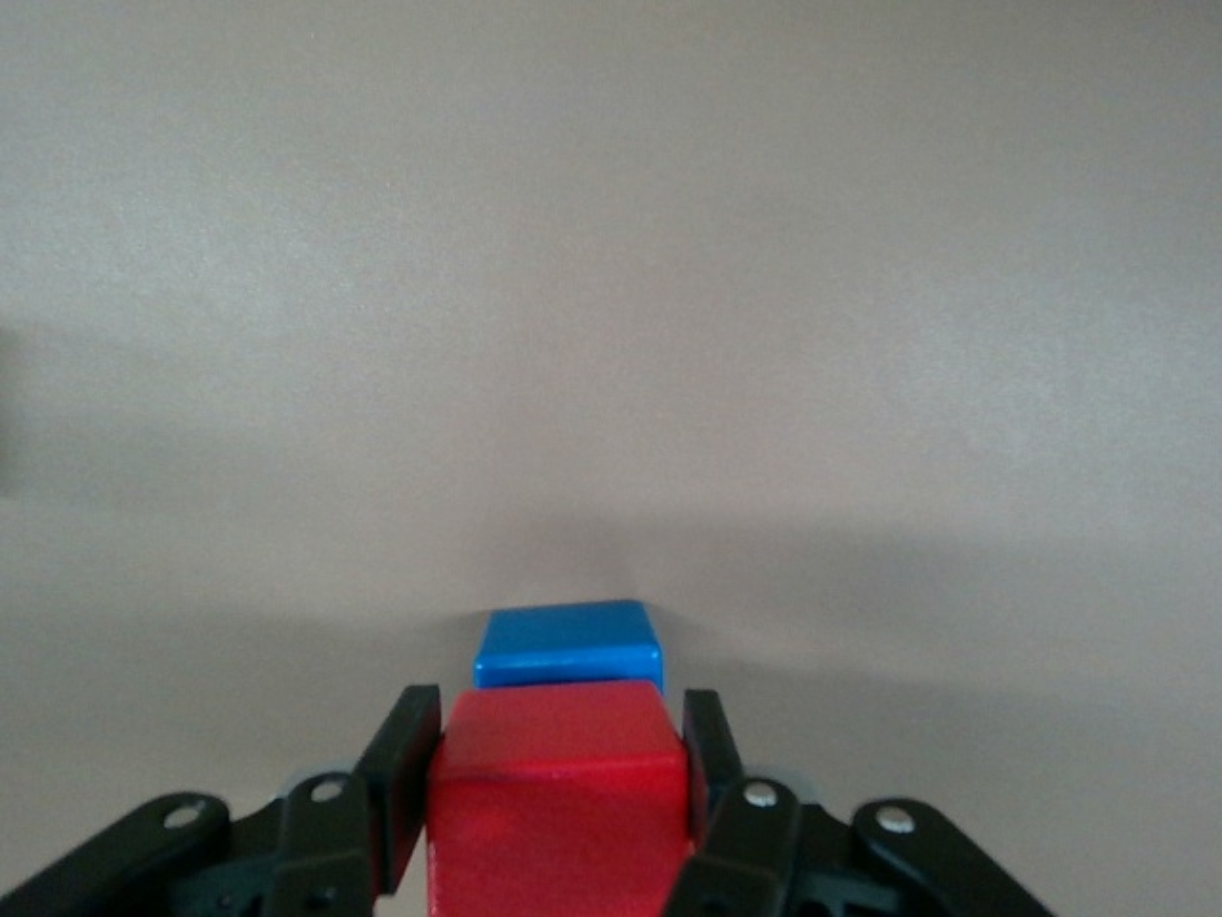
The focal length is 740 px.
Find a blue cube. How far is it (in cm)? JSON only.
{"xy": [569, 644], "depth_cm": 19.4}
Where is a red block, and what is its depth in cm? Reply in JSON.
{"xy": [558, 799], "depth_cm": 13.2}
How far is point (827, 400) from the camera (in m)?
0.237
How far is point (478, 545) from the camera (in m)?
0.232
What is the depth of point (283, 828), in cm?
10.8
